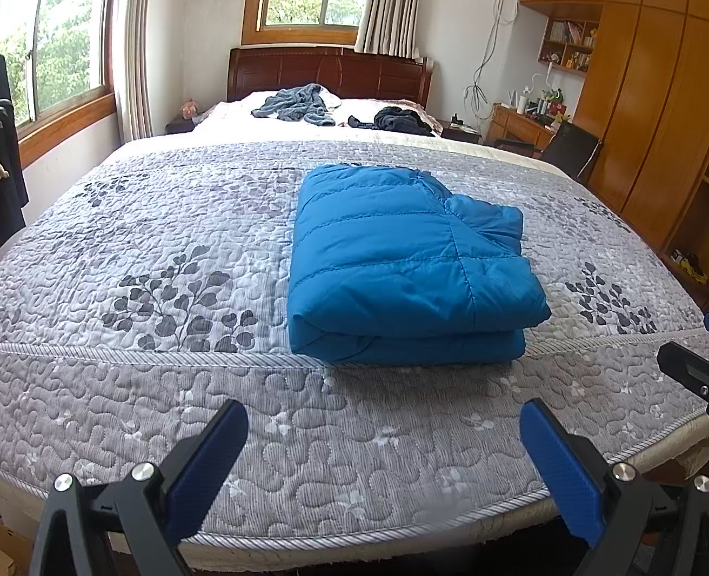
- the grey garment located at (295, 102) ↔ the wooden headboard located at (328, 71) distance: 65.0 cm.
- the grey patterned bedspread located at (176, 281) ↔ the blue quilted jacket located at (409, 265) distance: 24.1 cm.
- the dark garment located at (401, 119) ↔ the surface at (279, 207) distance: 77.8 cm.
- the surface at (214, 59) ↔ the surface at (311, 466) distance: 344.5 cm.
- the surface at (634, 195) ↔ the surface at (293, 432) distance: 208.1 cm.
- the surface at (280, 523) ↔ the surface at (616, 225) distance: 94.3 cm.
